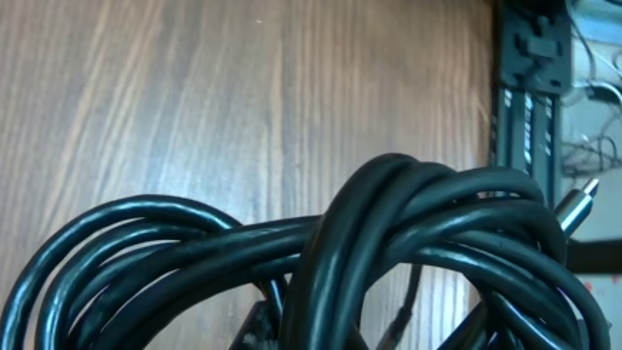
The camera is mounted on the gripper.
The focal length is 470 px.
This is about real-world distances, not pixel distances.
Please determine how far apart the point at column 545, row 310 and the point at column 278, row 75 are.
34.6 cm
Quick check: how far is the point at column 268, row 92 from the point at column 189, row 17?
10.2 cm
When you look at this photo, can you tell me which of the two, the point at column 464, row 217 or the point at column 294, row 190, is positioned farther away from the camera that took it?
the point at column 294, row 190
